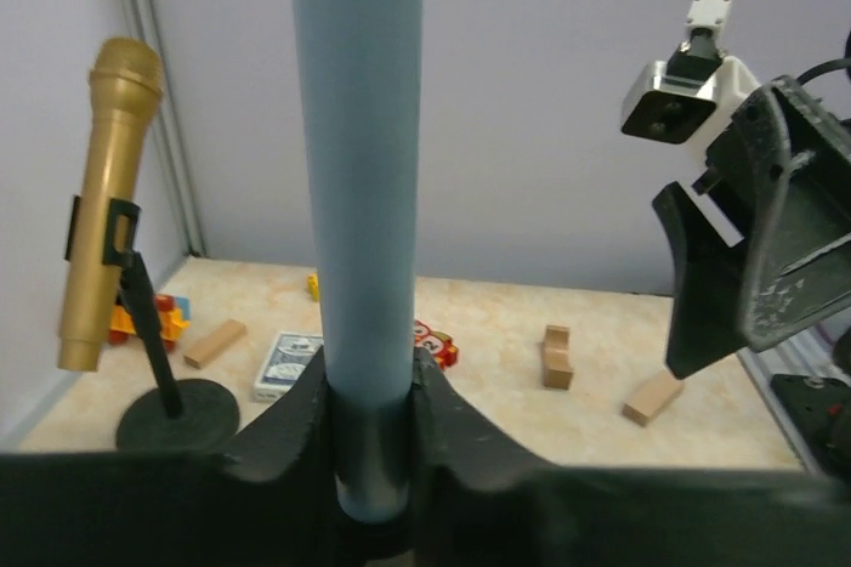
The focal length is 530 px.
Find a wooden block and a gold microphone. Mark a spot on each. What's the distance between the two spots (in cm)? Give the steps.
Wooden block: pixel (206, 349), depth ≈ 58.2 cm
Gold microphone: pixel (125, 79), depth ≈ 35.2 cm
Difference in the image plane ≈ 20.8 cm
Depth difference = 58.2 − 35.2 = 23.0 cm
Distance = √(difference in the image plane² + depth difference²) = √(20.8² + 23.0²) = 31.0 cm
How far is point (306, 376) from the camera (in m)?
0.117
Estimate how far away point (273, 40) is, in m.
0.643
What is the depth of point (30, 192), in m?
0.523
